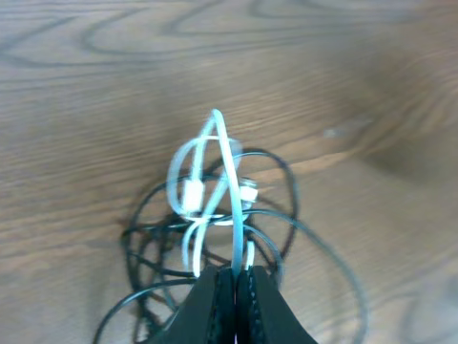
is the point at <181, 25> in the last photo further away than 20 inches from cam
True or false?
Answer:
false
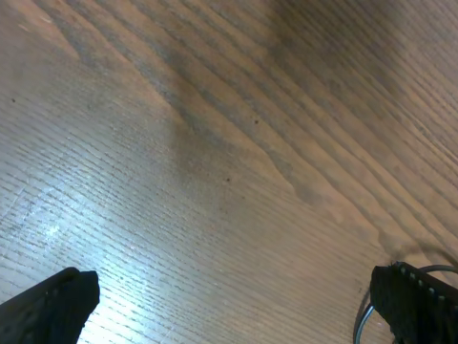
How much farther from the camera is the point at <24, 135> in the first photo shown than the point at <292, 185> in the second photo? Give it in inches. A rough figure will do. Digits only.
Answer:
4
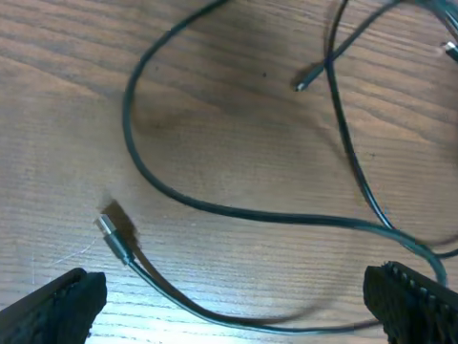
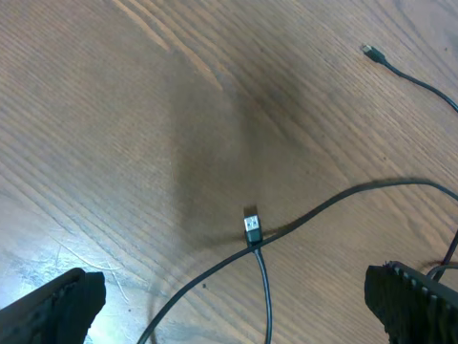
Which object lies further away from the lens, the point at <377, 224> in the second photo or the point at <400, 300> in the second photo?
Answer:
point at <377, 224> in the second photo
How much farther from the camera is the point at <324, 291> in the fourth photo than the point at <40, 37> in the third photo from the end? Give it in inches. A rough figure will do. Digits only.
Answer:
5
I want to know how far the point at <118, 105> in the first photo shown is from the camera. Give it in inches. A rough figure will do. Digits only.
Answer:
14
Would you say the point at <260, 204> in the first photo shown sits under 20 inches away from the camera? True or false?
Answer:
true
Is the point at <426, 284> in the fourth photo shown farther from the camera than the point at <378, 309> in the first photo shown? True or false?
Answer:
false
